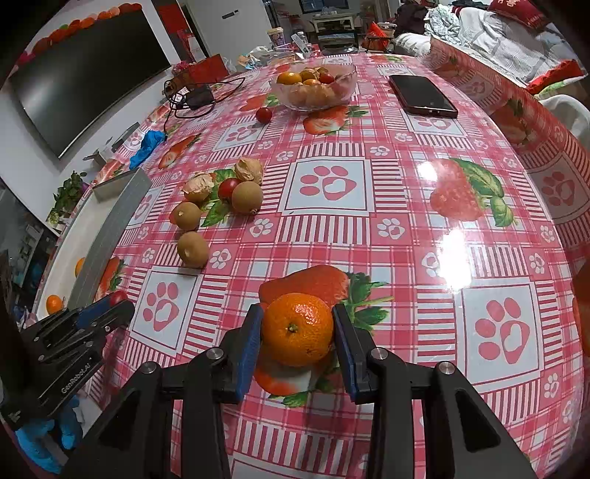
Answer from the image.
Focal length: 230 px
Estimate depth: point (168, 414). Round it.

~5 cm.

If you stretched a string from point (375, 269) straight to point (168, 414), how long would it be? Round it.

~13 cm.

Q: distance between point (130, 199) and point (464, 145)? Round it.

~41 cm.

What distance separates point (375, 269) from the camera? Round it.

~14 cm.

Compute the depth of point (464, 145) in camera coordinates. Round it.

~17 cm.

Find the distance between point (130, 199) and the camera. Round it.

~24 cm.

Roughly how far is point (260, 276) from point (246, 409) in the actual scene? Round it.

~9 cm.

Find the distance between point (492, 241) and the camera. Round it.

~12 cm.

